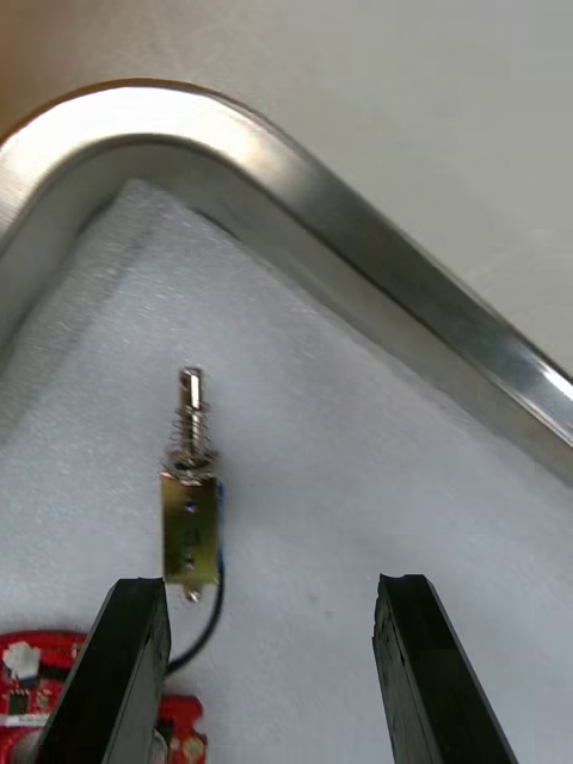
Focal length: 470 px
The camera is 123 millimetres above the tabletop.
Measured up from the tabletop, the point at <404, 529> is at 0 millimetres.
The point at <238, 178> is 28 millimetres above the tabletop.
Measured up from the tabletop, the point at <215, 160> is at 29 millimetres.
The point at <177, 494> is 18 millimetres above the tabletop.
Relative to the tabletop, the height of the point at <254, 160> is 29 millimetres.
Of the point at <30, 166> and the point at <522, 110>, the point at <522, 110> is lower.
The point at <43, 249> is 21 millimetres above the tabletop.
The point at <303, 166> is 30 millimetres above the tabletop.
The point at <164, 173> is 18 millimetres above the tabletop.
